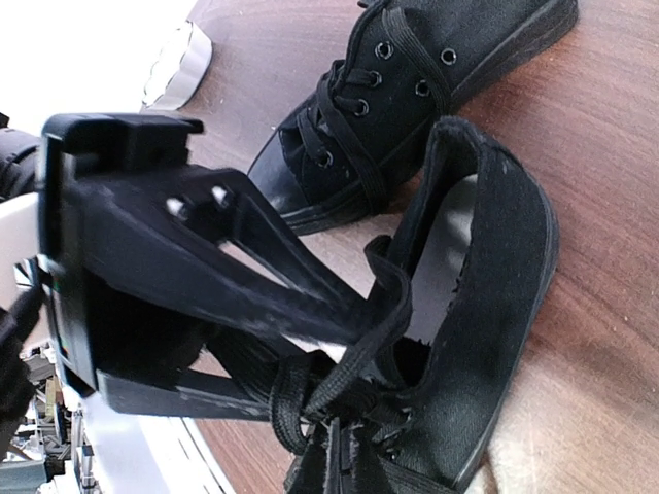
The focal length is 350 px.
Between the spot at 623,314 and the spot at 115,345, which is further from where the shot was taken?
The spot at 623,314.
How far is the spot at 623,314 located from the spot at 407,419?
About 10.5 centimeters.
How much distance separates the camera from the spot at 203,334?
About 11.0 centimeters.
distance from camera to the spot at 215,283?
About 7.5 centimeters.
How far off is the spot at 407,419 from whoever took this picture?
About 11.8 centimeters.
